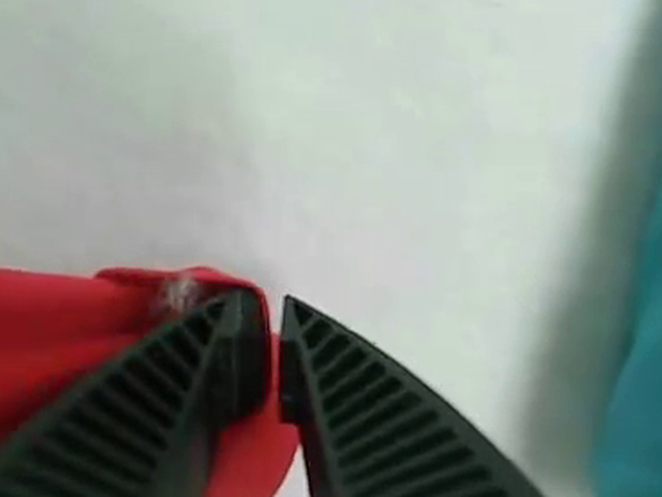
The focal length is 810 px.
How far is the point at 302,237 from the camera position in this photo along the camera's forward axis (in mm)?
151

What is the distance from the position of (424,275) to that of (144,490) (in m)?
0.08

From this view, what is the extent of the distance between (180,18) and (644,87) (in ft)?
0.28

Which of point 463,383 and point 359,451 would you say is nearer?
point 359,451

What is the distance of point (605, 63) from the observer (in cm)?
14.7

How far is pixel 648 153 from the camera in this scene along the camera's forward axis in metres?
0.15

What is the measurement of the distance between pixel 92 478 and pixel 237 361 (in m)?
0.04

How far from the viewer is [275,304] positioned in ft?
0.50

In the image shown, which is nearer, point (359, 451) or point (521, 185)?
point (359, 451)

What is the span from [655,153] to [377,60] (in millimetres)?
54

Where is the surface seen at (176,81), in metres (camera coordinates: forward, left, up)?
(0.145, 0.028, 0.030)

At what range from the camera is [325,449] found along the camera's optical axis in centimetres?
9.5

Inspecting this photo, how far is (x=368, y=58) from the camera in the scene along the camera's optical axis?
0.478 ft

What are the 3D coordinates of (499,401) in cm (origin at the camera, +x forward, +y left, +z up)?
(15.8, -3.2, -2.9)

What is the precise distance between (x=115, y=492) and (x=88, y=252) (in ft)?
0.23

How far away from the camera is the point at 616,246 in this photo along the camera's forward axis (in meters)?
0.15

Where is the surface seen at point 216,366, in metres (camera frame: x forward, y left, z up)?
(0.116, 0.016, -0.017)

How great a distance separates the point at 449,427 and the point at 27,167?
93mm

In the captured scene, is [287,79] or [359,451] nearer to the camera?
[359,451]

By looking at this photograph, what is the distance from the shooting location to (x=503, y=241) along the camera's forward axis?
15.2 cm

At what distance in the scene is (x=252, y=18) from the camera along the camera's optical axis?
14.4cm
